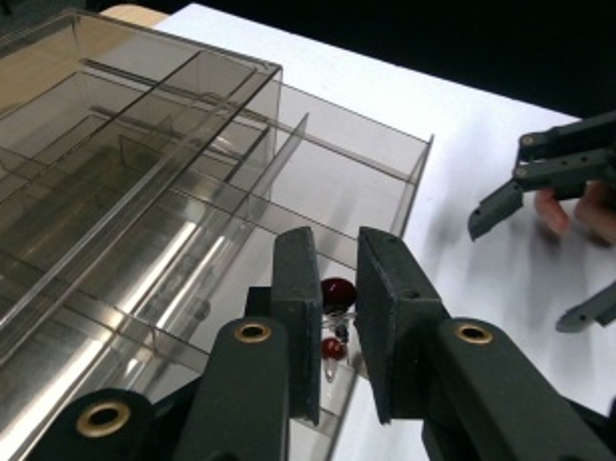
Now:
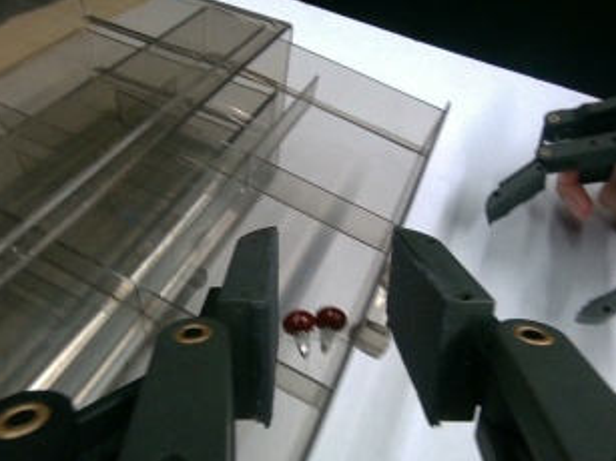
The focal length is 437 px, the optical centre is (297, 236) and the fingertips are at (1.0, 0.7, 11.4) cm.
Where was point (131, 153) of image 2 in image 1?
[144, 197]
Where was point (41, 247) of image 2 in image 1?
[64, 296]
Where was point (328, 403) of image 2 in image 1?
[338, 430]
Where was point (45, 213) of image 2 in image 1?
[66, 261]
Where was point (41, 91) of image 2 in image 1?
[38, 132]
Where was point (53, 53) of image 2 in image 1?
[49, 95]
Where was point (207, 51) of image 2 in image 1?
[201, 91]
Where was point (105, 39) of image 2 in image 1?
[102, 81]
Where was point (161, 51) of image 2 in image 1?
[162, 93]
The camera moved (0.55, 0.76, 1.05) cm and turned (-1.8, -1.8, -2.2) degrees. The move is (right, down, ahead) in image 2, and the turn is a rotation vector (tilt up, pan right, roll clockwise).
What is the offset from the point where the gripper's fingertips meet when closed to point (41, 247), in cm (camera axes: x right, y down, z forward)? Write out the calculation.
Match in image 1: (64, 296)
Lens distortion: small
With the camera's turn undone = (64, 296) rotated by (1.8, 1.8, 2.2) degrees = (80, 273)
Disparity in x = 80 - 41 = 39 px
Pixels from centre = 80 - 297 = -217 px
Depth = (focal length * move right - pixels from centre * move ahead) / disparity = (437 * 0.55 - (-217) * 1.05) / 39 = (240.35 - (-227.85)) / 39 = 468.2 / 39 = 12.0 cm
Right of the camera = (x - centre x) * depth / focal length = (41 - 297) * 12.0 / 437 = -7.0 cm
Down from the camera = (y - centre y) * depth / focal length = (247 - 236) * 12.0 / 437 = 0.3 cm
From the fingertips = (right, down, depth) - fingertips = (-7.0, 0.3, 12.0) - (1.0, 0.7, 11.4) = (-8.0, -0.4, 0.6) cm
Would the fingertips close on that exact spot? no
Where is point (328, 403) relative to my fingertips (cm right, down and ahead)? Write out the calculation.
Match in image 1: (338, 430)
Lens distortion: small
With the camera's turn undone = (338, 430) rotated by (1.8, 1.8, 2.2) degrees = (344, 416)
Disparity in x = 344 - 328 = 16 px
Pixels from centre = 344 - 297 = 47 px
Depth = (focal length * move right - pixels from centre * move ahead) / disparity = (437 * 0.55 - 47 * 1.05) / 16 = (240.35 - 49.35) / 16 = 191 / 16 = 11.9 cm
Right of the camera = (x - centre x) * depth / focal length = (328 - 297) * 11.9 / 437 = 0.8 cm
Down from the camera = (y - centre y) * depth / focal length = (403 - 236) * 11.9 / 437 = 4.5 cm
From the fingertips = (right, down, depth) - fingertips = (0.8, 4.5, 11.9) - (1.0, 0.7, 11.4) = (-0.2, 3.8, 0.5) cm
Would the fingertips close on that exact spot? no
